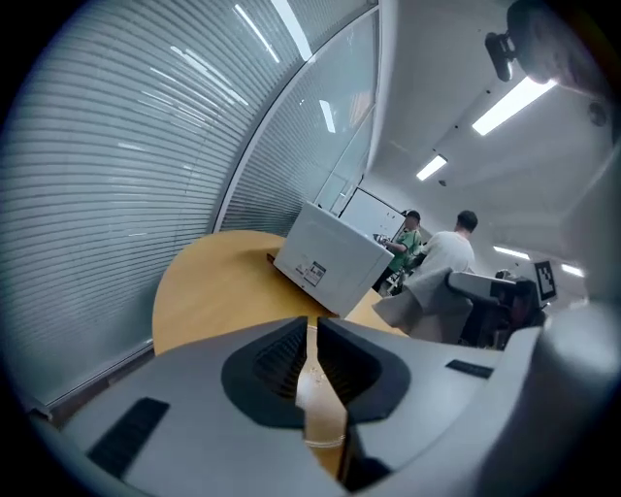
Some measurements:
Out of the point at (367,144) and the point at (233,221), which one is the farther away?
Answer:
the point at (367,144)
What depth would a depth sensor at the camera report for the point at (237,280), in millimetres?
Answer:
367 mm
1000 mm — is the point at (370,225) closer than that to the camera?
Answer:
no
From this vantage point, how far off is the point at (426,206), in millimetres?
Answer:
3272 mm
